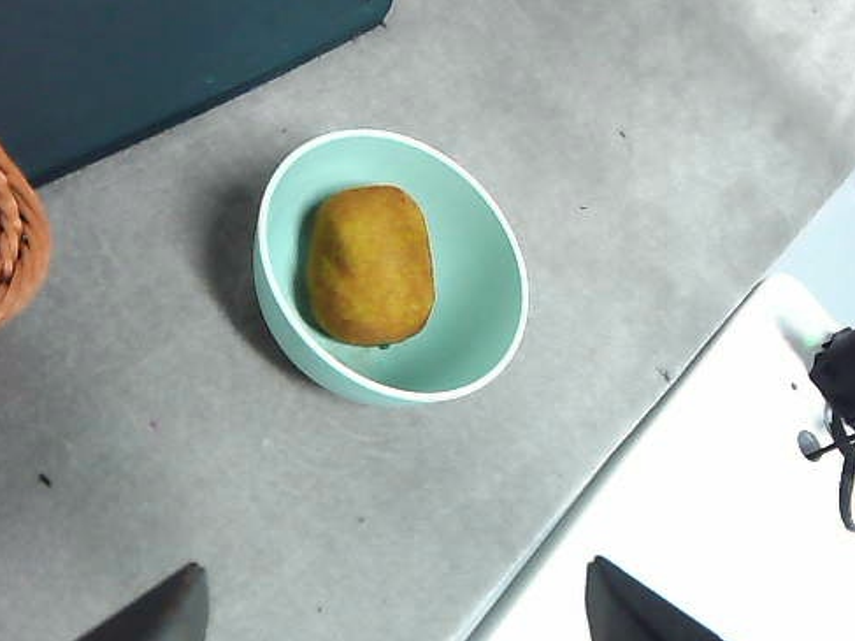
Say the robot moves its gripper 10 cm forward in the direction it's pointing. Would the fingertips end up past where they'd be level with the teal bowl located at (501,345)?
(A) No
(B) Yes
A
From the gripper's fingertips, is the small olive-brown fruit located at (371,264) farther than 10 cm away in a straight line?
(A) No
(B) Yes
B
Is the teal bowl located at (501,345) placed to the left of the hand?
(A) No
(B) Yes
A
